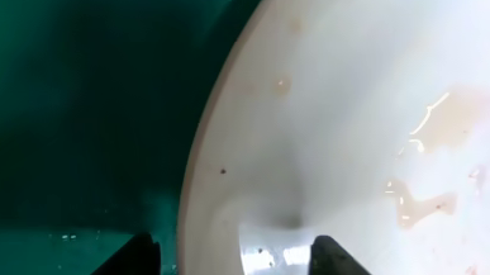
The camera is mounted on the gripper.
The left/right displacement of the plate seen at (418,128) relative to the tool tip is 4.9 cm to the right.
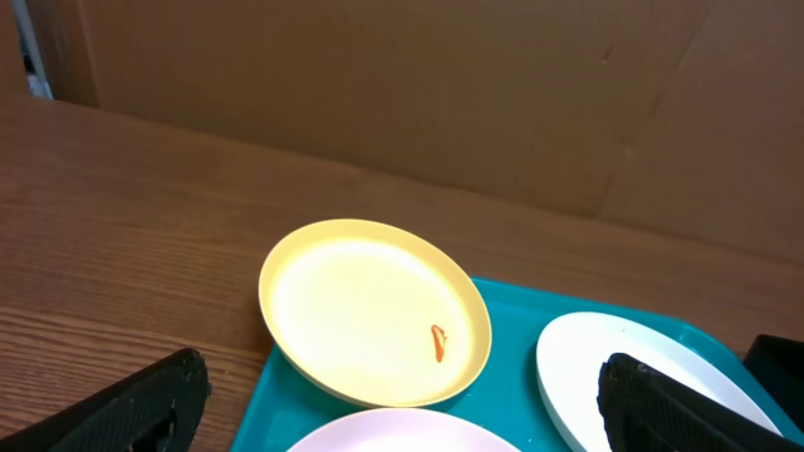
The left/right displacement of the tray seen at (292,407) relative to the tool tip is 7.0 cm to the left.
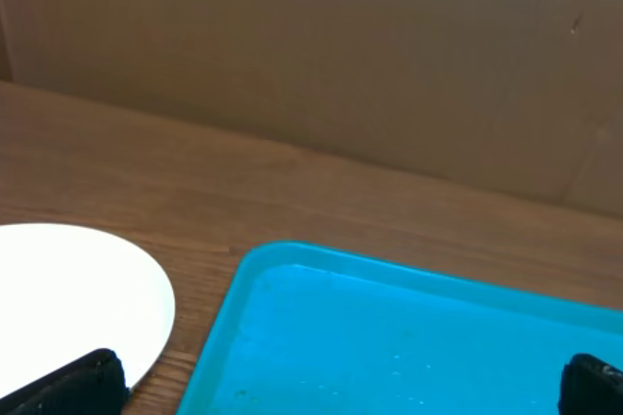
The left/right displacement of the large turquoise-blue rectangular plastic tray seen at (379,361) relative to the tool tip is 2.6 cm to the right.
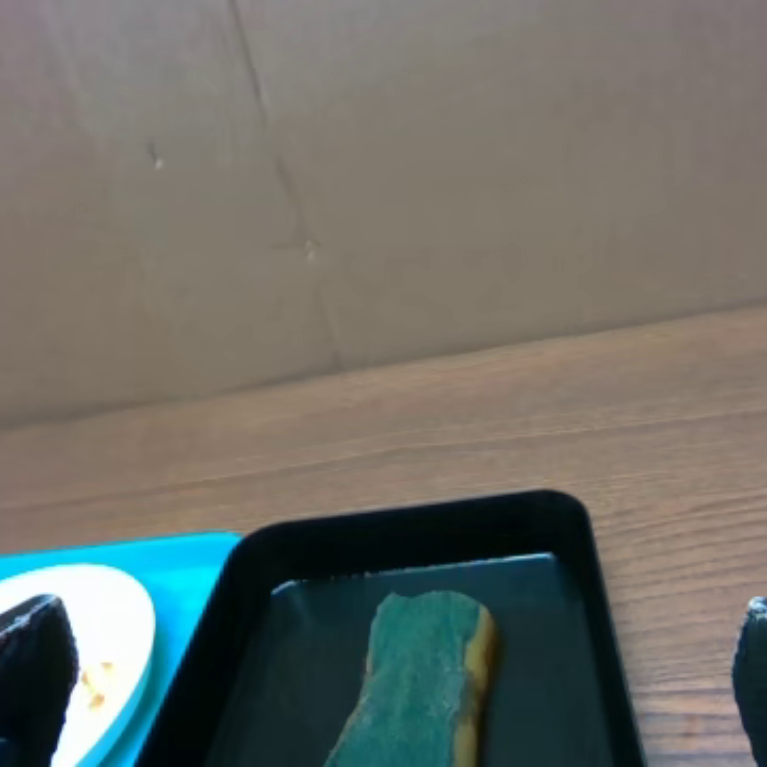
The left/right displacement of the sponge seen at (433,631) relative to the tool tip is 1.3 cm to the right.
